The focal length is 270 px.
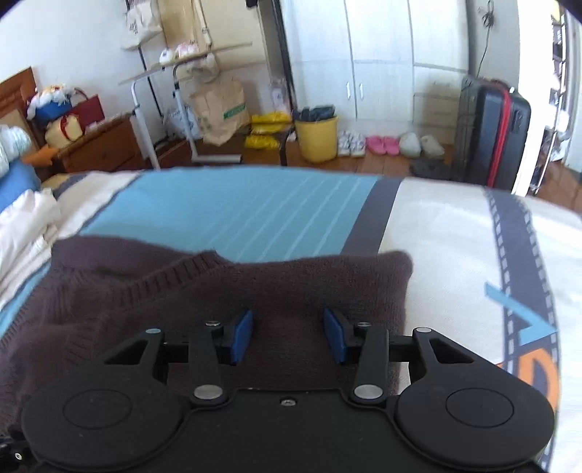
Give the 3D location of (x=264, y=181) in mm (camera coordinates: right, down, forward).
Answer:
(-33, -105, 382)

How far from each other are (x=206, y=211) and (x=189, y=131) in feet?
4.429

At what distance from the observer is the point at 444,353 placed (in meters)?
0.077

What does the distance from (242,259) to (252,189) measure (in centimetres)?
14.2

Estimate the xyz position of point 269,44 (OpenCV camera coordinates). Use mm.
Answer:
(-114, -1268, 1289)

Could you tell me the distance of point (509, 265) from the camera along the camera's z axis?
0.205 meters

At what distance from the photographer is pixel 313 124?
1.178 meters

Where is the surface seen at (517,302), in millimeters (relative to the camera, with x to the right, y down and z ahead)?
(204, 42, 176)

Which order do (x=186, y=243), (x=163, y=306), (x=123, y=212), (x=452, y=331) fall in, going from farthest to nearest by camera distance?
(x=123, y=212) → (x=186, y=243) → (x=452, y=331) → (x=163, y=306)

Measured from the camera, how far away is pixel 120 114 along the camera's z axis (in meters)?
1.018

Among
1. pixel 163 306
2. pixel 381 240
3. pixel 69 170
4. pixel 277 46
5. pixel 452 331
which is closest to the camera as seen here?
pixel 163 306

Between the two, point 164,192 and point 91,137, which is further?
point 91,137

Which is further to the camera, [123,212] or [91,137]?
[91,137]

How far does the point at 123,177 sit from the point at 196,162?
105.1 cm

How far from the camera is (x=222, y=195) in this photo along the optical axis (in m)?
0.373

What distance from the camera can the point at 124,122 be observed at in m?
1.035

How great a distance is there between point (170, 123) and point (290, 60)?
0.843 meters

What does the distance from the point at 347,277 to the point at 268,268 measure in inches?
1.70

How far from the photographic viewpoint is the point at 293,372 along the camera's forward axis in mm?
128

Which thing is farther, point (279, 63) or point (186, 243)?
point (279, 63)

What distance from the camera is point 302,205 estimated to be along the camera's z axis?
0.321 meters

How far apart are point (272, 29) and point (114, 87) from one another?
40.56 inches

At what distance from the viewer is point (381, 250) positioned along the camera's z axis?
0.244 m
